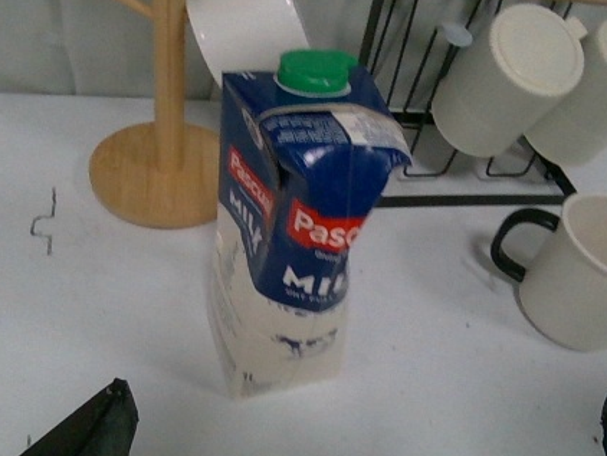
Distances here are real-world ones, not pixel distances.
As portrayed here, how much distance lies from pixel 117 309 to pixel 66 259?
0.059 metres

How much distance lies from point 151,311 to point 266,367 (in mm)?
111

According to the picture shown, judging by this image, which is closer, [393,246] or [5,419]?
[5,419]

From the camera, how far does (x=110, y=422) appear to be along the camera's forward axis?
0.286 ft

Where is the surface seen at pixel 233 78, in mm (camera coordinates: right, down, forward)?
(-30, -65, 255)

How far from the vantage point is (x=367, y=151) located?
21.8 centimetres

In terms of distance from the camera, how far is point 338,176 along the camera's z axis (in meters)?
0.214

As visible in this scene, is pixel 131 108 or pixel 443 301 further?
pixel 131 108

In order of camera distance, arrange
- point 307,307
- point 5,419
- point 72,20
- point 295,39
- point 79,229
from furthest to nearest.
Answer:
point 72,20
point 79,229
point 295,39
point 5,419
point 307,307

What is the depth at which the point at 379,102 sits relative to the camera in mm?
250

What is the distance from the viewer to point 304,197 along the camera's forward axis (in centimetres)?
21.9

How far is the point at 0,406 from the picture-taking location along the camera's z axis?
0.322 m

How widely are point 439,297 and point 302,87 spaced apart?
0.248m

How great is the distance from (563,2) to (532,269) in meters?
0.215

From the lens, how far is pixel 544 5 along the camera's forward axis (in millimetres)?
465

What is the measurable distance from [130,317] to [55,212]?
0.116 meters

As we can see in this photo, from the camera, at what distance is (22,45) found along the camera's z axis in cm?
48.1

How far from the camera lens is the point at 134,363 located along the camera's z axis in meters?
0.355

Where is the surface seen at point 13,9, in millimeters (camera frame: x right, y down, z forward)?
(-225, -169, 455)

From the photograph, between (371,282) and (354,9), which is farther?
(354,9)

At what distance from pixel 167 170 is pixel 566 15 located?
1.130 ft

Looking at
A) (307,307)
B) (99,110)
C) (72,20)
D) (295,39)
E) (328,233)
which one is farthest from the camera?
(99,110)

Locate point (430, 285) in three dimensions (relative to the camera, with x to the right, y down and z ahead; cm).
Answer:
(9.9, 4.5, 44.3)
